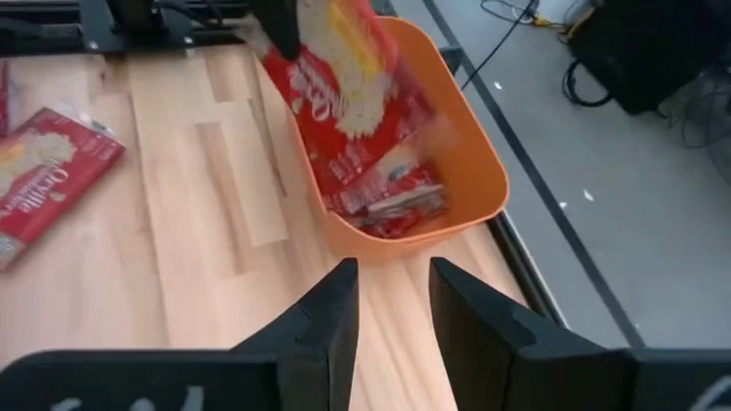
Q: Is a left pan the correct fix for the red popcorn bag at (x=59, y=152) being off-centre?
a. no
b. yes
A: b
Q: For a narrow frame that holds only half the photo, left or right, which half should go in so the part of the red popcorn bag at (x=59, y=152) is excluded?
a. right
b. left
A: a
